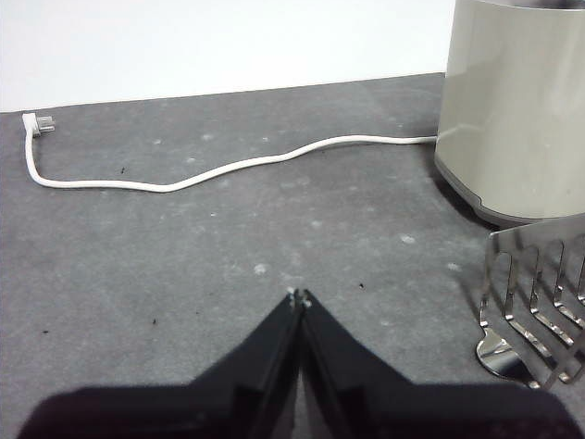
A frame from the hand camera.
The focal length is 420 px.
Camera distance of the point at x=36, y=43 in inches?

24.8 in

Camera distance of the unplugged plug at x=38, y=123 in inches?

22.6 in

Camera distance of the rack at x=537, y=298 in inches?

11.0 in

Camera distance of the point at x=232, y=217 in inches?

15.4 in

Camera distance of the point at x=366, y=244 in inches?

13.6 in

